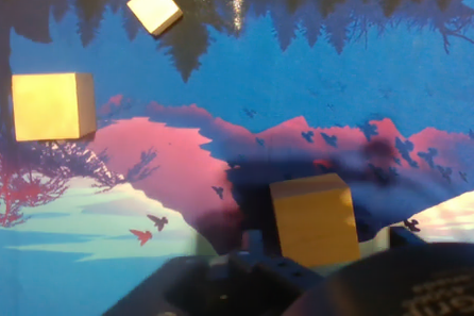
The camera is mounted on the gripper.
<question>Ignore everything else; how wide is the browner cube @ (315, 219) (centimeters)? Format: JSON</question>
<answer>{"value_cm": 6.0}</answer>
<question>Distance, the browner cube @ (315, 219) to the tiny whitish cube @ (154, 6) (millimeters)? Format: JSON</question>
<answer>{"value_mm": 210}</answer>
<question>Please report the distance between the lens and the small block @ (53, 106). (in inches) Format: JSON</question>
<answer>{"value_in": 14.5}</answer>
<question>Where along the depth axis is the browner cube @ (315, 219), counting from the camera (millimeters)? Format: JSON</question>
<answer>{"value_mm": 372}</answer>
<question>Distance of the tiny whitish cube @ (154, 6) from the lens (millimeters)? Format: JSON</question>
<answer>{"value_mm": 382}</answer>
